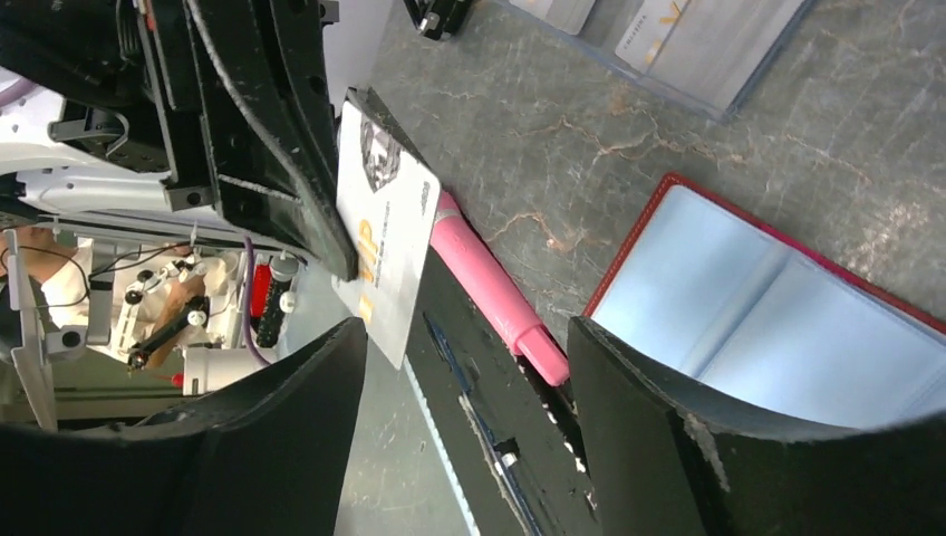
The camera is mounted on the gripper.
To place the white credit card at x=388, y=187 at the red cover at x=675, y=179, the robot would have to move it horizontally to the right in the image.
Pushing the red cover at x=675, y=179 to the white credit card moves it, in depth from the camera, closer
